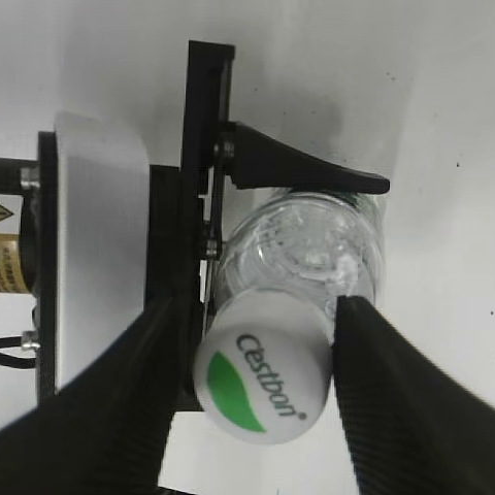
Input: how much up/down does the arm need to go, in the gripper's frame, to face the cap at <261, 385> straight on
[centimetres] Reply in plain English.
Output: Move 0.2 centimetres down.
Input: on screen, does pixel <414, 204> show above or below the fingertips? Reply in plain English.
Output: In the camera image, pixel <414, 204> is above the fingertips.
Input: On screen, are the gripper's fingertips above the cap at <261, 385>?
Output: Yes.
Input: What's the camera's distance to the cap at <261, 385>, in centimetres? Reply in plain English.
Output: Estimated at 10.8 centimetres.
